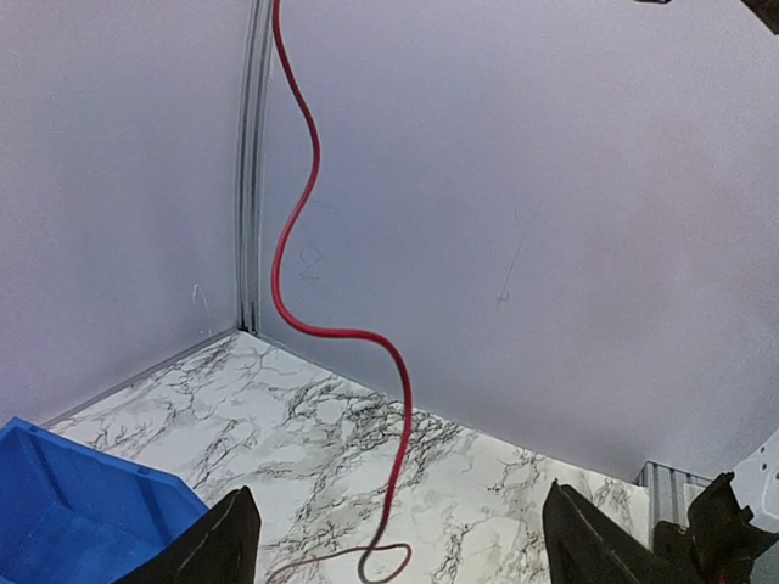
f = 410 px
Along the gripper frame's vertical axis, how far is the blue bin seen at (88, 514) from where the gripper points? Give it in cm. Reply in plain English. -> For the arm to point straight at the blue bin seen at (88, 514), its up/down shift in gripper coordinates is 23.2 cm down.
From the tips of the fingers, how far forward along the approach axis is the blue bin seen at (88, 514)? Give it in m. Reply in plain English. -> In the pointing direction, the distance still to close between the jaws and the blue bin seen at (88, 514) is 0.114 m.
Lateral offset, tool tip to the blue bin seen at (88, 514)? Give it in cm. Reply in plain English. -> In the left-right direction, the blue bin seen at (88, 514) is displaced from the claw by 31.3 cm to the left.
